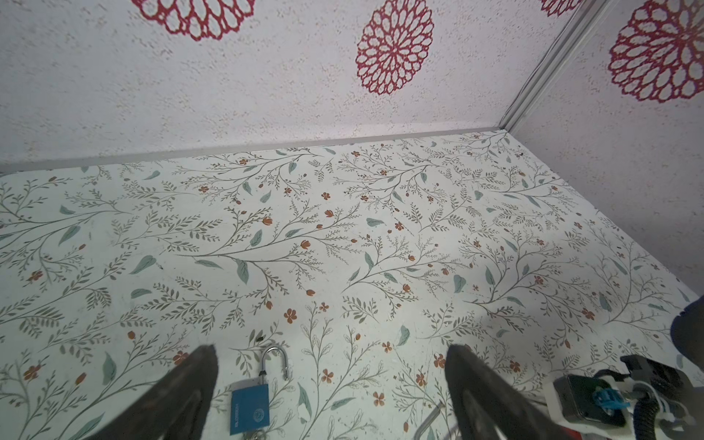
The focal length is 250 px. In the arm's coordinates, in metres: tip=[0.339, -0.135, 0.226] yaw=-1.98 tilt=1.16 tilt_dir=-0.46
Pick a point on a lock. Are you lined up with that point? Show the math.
Lock: pixel (248, 416)
Spot straight below the gripper: (300, 410)
Error right in the picture ≈ -0.051 m
Error up in the picture ≈ -0.005 m
Picture right, in the arm's axes = (cos(yaw), sin(yaw)) = (cos(-1.98), sin(-1.98)) = (-0.398, -0.917)
Picture up, in the arm's axes = (-sin(yaw), cos(yaw)) = (0.917, -0.398)
Move = error right · picture right + error up · picture up = -0.051 · (-0.398, -0.917) + (-0.005) · (0.917, -0.398) = (0.016, 0.049) m
New position = tip + move = (0.339, -0.135) + (0.016, 0.049) = (0.355, -0.086) m
Distance to move = √(0.016² + 0.049²) = 0.052 m
Lined up (within 0.02 m)? 0.052 ≥ 0.02, so no
